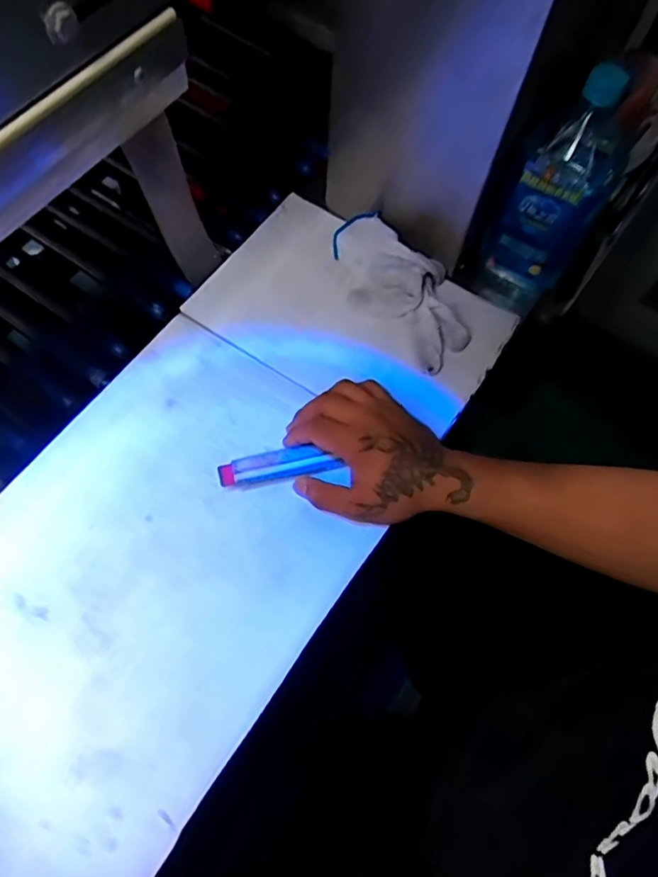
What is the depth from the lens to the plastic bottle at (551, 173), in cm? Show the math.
Opposite edges: (629, 70), (491, 301)
True size across the line of sight: about 25.3 cm
Size in the image = sqrt((629 - 491)^2 + (301 - 70)^2) = 269 px
Focal length: about 570 px
Distance from the camera = focal length * true size / size in the image = 570 * 25.3 / 269 = 53.6 cm
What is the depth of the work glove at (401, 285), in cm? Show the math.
Opposite edges: (338, 227), (464, 349)
True size across the line of sight: about 18.1 cm
Size in the image = sqrt((464 - 338)^2 + (349 - 227)^2) = 175 px
Distance from the camera = focal length * true size / size in the image = 570 * 18.1 / 175 = 59.0 cm
